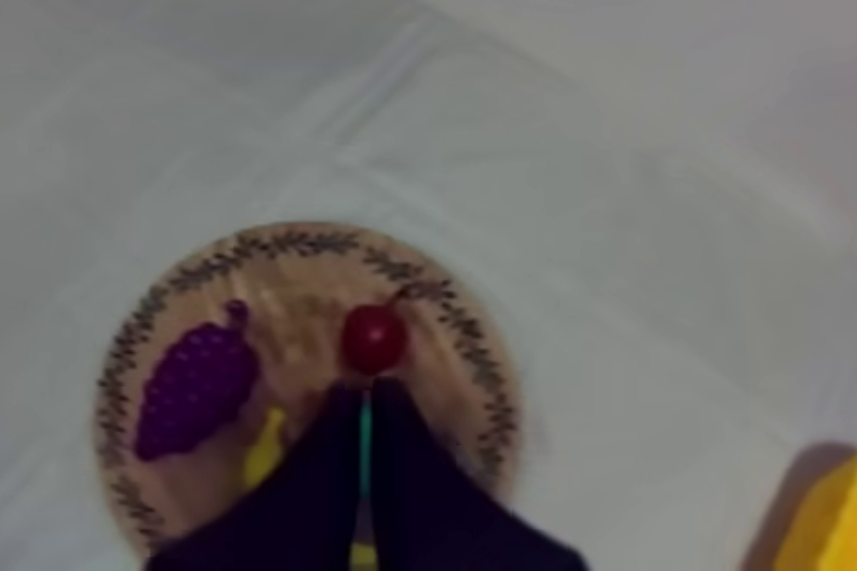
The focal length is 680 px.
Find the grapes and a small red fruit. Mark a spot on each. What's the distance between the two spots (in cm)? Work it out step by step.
Grapes: at (197, 392), depth: about 42.8 cm
Small red fruit: at (373, 336), depth: about 44.8 cm
Difference across the image: about 12.2 cm
Depth difference = 44.8 - 42.8 = 2.0 cm
Distance = sqrt(difference across the image^2 + depth difference^2) = sqrt(12.2^2 + 2.0^2) = 12.4 cm
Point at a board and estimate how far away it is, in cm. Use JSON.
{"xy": [310, 272], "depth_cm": 50.8}
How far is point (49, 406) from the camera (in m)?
0.467
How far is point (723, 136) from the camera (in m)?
0.547
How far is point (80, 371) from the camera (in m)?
0.481
